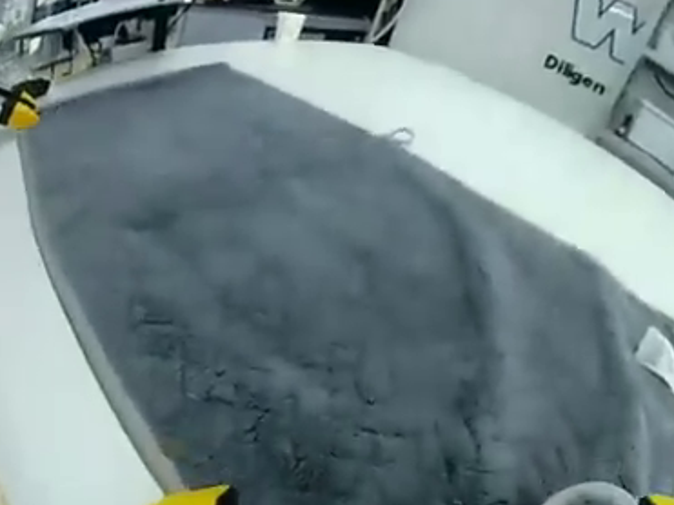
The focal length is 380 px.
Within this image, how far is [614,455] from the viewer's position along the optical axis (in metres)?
0.133

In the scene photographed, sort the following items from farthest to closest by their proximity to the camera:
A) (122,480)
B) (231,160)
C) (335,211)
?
(231,160) → (335,211) → (122,480)

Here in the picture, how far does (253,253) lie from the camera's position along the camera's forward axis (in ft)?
0.712

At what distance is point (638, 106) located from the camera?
1.620 m

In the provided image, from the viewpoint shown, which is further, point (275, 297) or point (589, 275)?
point (589, 275)

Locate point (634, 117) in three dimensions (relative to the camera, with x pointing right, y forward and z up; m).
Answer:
(1.619, 1.636, 0.890)

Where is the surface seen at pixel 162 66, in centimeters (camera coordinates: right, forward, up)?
(-32.9, 58.9, 34.4)

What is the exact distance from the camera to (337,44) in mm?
1024

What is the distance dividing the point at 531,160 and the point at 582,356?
390mm

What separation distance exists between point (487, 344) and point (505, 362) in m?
0.014

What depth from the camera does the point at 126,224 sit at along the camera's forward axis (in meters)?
0.224

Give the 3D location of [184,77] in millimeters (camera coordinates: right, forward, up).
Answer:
(-236, 500, 264)

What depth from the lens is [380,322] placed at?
18.9 cm

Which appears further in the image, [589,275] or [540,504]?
[589,275]

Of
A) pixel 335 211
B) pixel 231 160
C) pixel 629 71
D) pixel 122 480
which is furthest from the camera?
pixel 629 71

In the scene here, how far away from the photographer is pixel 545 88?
2242mm

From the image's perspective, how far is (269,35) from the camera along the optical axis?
2172 millimetres

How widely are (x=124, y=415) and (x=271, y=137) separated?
0.281 metres

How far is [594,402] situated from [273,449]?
167 mm

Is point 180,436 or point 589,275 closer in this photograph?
point 180,436

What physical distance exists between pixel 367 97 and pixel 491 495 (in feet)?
1.780

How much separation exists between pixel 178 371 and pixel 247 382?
0.104ft

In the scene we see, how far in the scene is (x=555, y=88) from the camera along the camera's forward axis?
2197 millimetres
